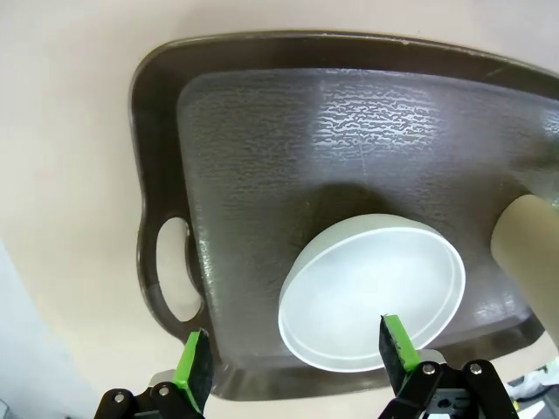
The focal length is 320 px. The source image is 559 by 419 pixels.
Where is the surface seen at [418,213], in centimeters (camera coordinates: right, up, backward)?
(10.4, 0.2, -21.2)

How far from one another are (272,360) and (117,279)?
5.94 inches

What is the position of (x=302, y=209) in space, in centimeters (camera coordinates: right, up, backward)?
(1.8, 0.4, -20.0)

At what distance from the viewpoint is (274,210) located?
198 mm

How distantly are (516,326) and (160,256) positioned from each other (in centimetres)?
40.6

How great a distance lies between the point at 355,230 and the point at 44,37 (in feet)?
0.723

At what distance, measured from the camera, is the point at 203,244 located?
7.95 inches

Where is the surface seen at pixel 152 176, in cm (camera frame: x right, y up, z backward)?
(-7.2, 2.3, -17.7)

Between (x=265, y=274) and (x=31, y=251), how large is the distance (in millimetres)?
179

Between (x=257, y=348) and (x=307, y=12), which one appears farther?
(x=257, y=348)

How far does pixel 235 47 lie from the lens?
0.149 m

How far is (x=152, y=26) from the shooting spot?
14.0cm

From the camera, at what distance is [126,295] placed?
0.215m

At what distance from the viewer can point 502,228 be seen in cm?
21.3

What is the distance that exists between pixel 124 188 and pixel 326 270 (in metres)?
0.138

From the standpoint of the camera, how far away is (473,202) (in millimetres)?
214

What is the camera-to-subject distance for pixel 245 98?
0.163 m

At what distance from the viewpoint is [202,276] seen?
8.39 inches

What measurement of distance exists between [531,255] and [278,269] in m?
0.192

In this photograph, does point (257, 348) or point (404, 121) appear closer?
point (404, 121)
